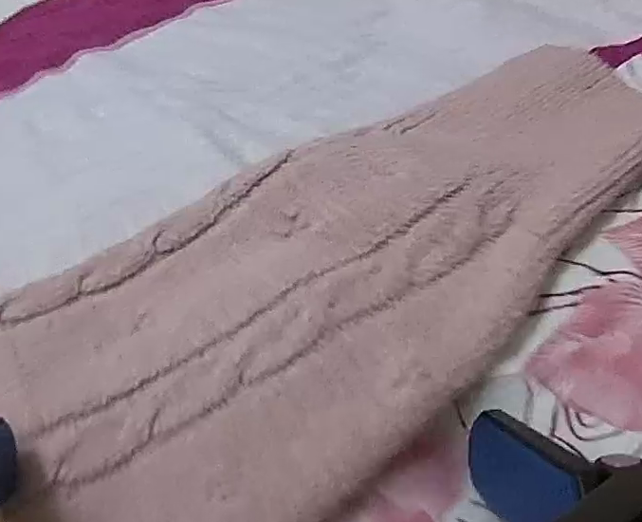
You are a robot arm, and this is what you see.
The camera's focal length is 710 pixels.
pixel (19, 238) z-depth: 0.225 metres
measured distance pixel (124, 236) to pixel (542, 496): 0.152 metres
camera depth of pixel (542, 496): 0.099 metres
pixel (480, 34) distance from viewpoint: 0.272 metres
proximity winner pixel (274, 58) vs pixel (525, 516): Pixel (525, 516)
